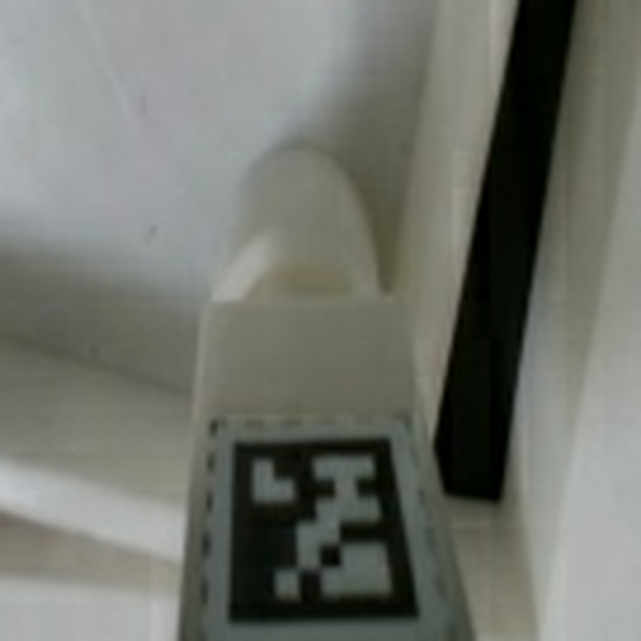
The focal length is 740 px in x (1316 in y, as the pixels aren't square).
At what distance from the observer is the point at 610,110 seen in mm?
127

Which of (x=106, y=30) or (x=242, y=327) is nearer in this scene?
(x=242, y=327)

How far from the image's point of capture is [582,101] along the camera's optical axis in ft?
0.449

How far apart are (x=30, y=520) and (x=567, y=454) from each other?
0.328 feet

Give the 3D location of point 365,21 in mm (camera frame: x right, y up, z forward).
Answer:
(8, 32, 142)

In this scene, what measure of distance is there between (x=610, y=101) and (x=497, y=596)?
5.6 cm

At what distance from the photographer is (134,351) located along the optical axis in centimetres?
15.6

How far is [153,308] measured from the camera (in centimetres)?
15.4

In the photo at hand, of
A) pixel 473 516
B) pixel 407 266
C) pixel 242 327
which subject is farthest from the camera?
pixel 473 516

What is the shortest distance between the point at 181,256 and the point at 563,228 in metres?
0.074

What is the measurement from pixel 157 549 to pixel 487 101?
0.242 feet

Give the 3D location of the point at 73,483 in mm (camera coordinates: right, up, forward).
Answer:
(-46, -17, 136)

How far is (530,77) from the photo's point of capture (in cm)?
14.5

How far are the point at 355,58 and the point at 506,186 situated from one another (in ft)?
0.109

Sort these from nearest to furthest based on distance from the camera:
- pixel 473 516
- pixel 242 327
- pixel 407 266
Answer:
pixel 242 327 < pixel 407 266 < pixel 473 516

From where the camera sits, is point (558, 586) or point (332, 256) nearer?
point (332, 256)

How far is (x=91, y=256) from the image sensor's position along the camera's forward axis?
0.496 ft

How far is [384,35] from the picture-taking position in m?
0.143

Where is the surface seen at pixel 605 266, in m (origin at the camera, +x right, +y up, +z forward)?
(0.047, 0.005, 0.126)

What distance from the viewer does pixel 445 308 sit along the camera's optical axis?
126 millimetres

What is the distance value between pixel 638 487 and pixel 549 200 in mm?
34

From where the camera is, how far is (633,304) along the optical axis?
128mm
